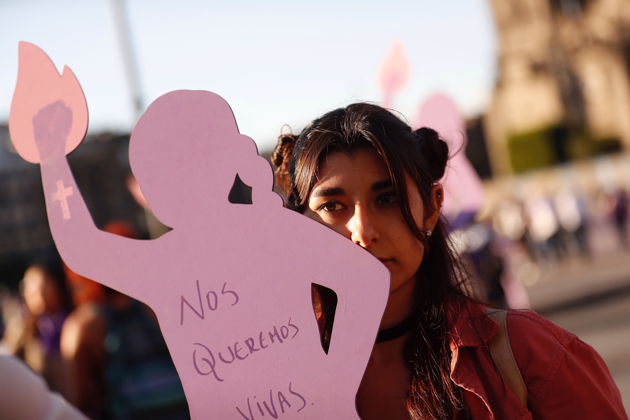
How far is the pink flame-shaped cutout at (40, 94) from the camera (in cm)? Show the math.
Edges: (43, 51), (29, 162)
Real size ≈ 23.9 cm
Size in pixels = √((43 − 29)² + (162 − 51)²) = 112 px
Focal length ≈ 580 px
Depth = focal length × real size / size in pixels = 580 × 23.9 / 112 = 123.8 cm
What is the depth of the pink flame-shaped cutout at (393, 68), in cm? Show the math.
Edges: (404, 46), (380, 89)
Real size ≈ 22.9 cm
Size in pixels = √((404 − 380)² + (89 − 46)²) = 49 px
Depth = focal length × real size / size in pixels = 580 × 22.9 / 49 = 271.1 cm
